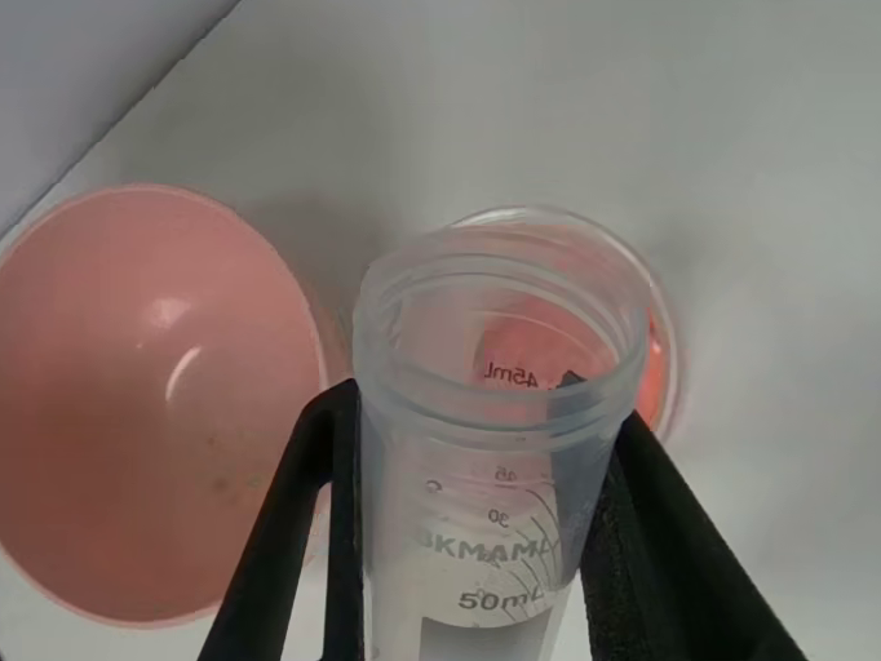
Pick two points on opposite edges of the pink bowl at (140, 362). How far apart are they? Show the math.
Actual size ≈ 15.0 cm
Opposite edges: (36, 582), (218, 204)
Size in the image = √((218 - 36)² + (582 - 204)²) = 420 px
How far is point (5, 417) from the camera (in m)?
0.319
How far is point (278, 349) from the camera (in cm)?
33.1
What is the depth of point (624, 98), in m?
0.298
